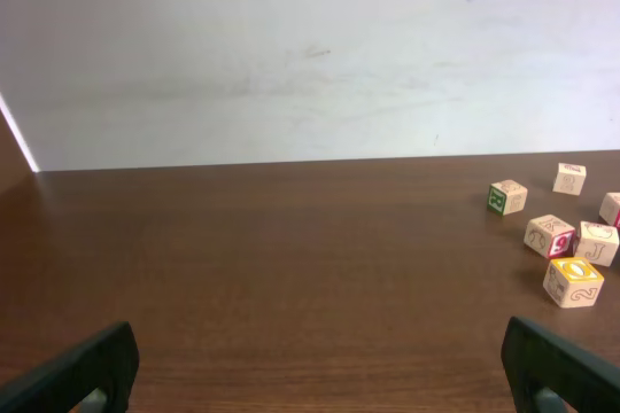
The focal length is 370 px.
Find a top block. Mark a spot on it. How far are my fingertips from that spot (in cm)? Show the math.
Where the fingertips would meet: at (318, 339), depth ≈ 9.5 cm
Top block: at (572, 172), depth ≈ 47.4 cm
Ahead = object depth − fingertip depth = 47.4 − 9.5 = 37.9 cm
Right of the fingertips ≈ 32.1 cm
Down from the fingertips ≈ -7.8 cm
Straight-line distance = √(ahead² + right² + down²) = √(37.9² + 32.1² + (-7.8)²) = 50.3 cm
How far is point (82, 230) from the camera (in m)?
0.488
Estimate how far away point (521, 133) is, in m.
0.595
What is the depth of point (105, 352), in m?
0.081
